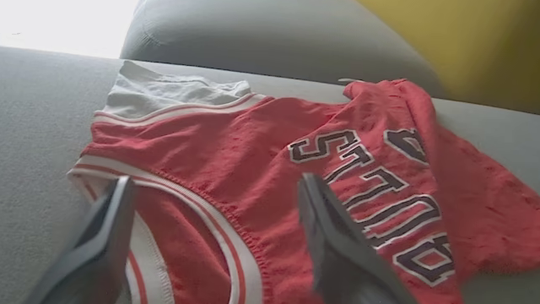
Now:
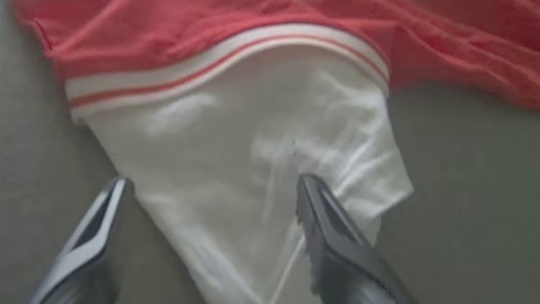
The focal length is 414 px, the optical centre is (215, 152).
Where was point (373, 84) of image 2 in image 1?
hidden
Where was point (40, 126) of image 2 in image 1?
out of view
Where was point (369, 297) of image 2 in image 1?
on the gripper
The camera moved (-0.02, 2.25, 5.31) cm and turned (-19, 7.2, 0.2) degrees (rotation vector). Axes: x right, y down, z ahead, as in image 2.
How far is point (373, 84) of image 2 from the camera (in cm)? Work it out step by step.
In image 1: hidden, so can't triangulate
Estimated depth ~ 17.1 cm
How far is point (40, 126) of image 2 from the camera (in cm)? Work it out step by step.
In image 1: out of view, so can't triangulate
Estimated depth ~ 16.2 cm
